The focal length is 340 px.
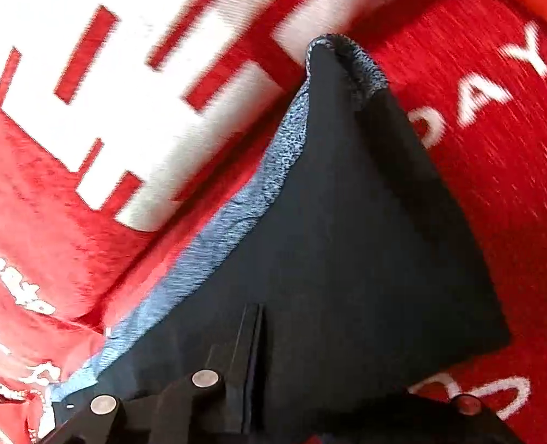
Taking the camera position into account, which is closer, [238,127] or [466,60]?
[466,60]

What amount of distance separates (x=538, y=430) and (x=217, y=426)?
129 mm

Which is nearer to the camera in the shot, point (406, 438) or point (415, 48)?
point (406, 438)

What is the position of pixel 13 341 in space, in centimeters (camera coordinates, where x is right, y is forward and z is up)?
(-52.8, 49.2, -23.7)

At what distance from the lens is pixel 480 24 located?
152mm

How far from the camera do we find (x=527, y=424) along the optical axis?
89 mm

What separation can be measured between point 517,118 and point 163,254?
0.326 m

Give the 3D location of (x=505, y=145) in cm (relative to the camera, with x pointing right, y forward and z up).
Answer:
(11.3, 13.2, 3.8)

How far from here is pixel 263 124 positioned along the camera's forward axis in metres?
0.260

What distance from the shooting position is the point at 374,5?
19.8 cm

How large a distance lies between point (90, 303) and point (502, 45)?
485mm

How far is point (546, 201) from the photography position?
0.112 m

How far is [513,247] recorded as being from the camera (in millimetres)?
119

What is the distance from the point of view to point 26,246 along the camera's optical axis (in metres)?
0.287

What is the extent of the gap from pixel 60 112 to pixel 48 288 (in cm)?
23.6

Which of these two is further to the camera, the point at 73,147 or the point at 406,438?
the point at 73,147

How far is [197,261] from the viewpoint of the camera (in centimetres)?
24.1

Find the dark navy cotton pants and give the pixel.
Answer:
[346,251]
